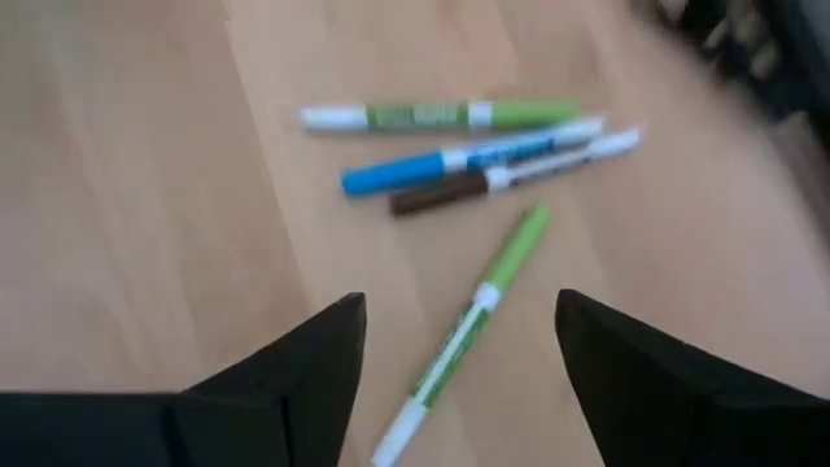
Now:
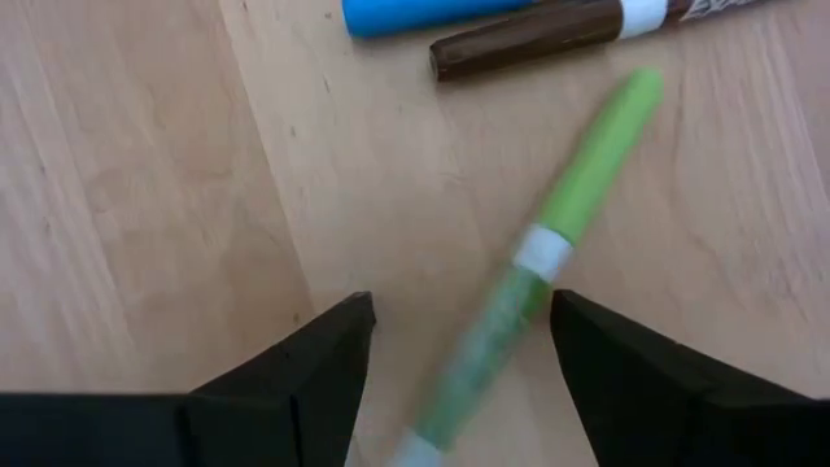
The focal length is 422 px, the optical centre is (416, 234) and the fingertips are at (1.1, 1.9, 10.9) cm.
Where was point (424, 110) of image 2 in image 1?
[388, 229]
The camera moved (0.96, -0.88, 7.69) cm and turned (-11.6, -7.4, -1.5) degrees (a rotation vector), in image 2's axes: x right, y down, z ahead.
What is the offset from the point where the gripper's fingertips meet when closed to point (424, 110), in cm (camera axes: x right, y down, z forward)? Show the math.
Same point in image 1: (388, 229)
Lens distortion: small
Corrected for the turn = (388, 229) rotated by (11.6, 7.4, 1.5) degrees = (444, 142)
Shift in y = 142 - 110 = 32 px
Pixels from centre = 142 - 234 = -92 px
Depth = (focal length · move down - pixels from centre · move ahead) / shift = (422 · (-0.88) - (-92) · 7.69) / 32 = (-371.36 - (-707.48)) / 32 = 336.12 / 32 = 10.5 cm
Right of the camera = (x - centre x) · depth / focal length = (424 - 416) · 10.5 / 422 = 0.2 cm
Down from the camera = (y - centre y) · depth / focal length = (110 - 234) · 10.5 / 422 = -3.1 cm
From the fingertips = (right, down, depth) - fingertips = (0.2, -3.1, 10.5) - (1.1, 1.9, 10.9) = (-0.9, -5.0, -0.4) cm
Would the fingertips close on that exact spot? no
